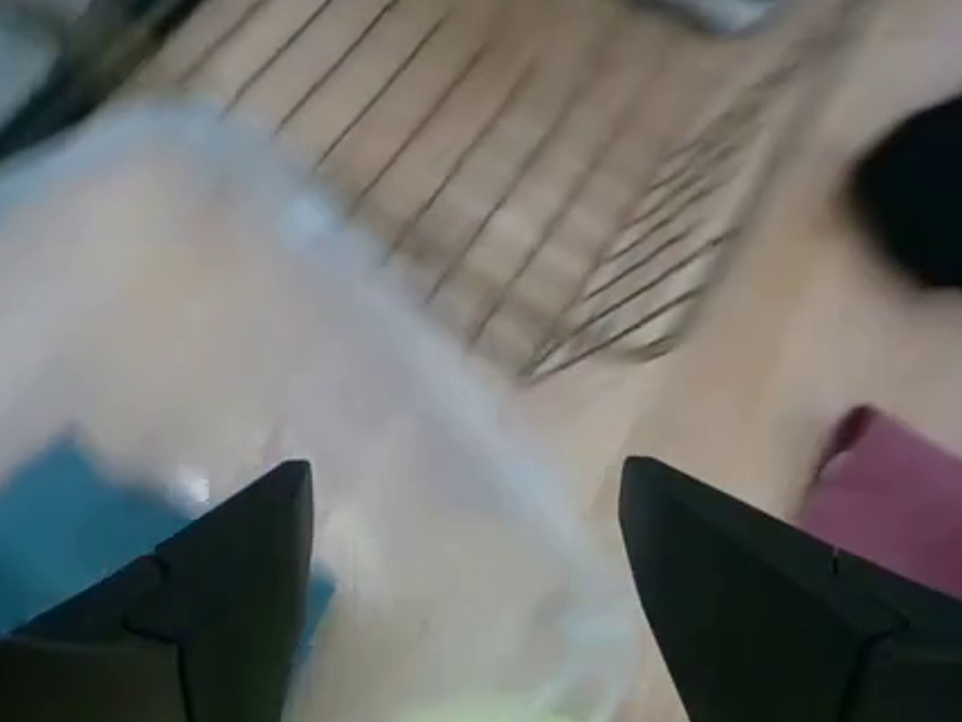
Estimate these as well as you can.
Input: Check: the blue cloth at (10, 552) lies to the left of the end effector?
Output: Yep.
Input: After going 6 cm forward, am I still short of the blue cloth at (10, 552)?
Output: Yep.
